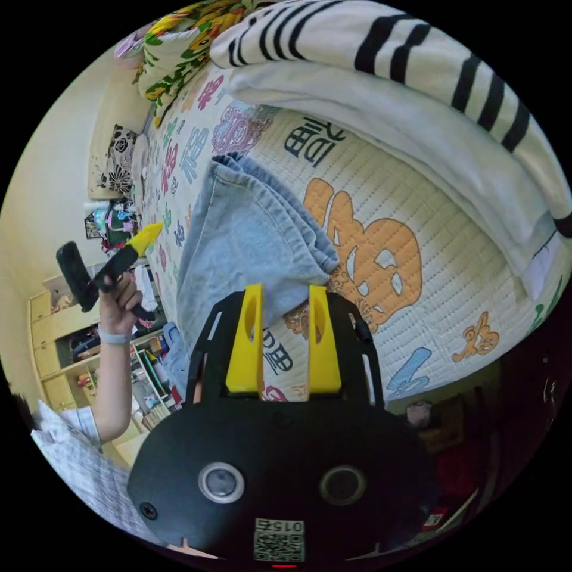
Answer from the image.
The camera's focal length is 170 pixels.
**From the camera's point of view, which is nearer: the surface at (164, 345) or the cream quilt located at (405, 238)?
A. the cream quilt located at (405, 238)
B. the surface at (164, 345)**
A. the cream quilt located at (405, 238)

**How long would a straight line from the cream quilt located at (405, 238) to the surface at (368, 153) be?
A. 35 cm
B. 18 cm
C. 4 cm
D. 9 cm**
D. 9 cm

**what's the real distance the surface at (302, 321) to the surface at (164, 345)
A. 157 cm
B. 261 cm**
B. 261 cm

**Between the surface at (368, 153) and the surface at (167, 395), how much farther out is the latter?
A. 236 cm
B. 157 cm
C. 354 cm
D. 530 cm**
B. 157 cm

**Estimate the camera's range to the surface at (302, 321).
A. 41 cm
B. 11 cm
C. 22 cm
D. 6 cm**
C. 22 cm

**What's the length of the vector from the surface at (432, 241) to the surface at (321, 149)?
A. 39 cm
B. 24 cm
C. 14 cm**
C. 14 cm

